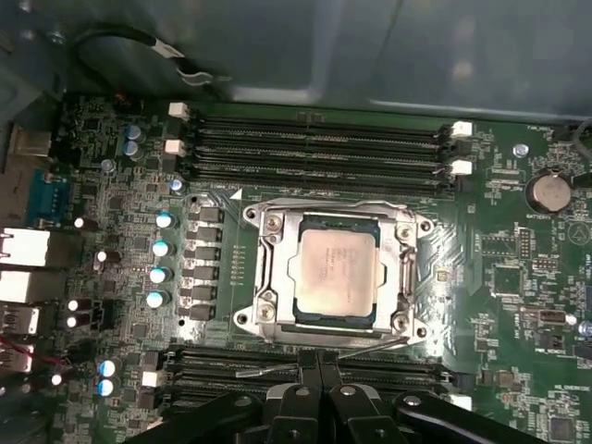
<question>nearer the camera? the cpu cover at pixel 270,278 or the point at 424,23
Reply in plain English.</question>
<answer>Closer: the point at 424,23</answer>
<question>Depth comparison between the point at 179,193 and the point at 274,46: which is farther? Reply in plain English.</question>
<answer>The point at 179,193 is further.</answer>
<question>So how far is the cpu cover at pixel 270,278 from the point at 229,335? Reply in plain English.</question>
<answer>~3.7 cm</answer>
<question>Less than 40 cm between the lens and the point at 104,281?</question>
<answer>yes</answer>
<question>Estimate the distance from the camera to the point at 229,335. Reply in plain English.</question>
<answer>It's roughly 19.2 cm from the lens.</answer>
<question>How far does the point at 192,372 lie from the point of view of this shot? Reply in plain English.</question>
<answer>Its depth is about 18.6 cm.</answer>
